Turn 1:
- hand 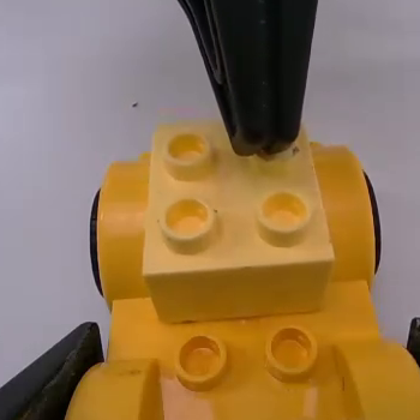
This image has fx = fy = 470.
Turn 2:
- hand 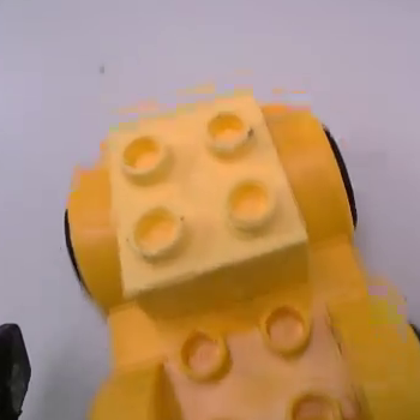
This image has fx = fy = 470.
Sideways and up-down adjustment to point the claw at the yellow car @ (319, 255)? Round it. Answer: 1cm right; 2cm up.
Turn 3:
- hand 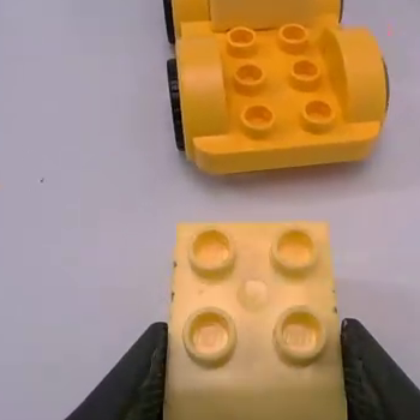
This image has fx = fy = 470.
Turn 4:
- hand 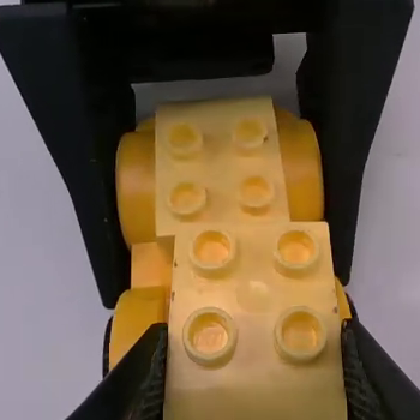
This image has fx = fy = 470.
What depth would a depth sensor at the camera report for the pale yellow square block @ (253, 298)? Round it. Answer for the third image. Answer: About 9cm.
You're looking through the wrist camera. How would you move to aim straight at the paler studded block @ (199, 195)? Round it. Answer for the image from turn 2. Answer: 1cm left; 3cm up.
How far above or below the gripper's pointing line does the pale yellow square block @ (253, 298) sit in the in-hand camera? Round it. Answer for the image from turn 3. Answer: 1cm up.
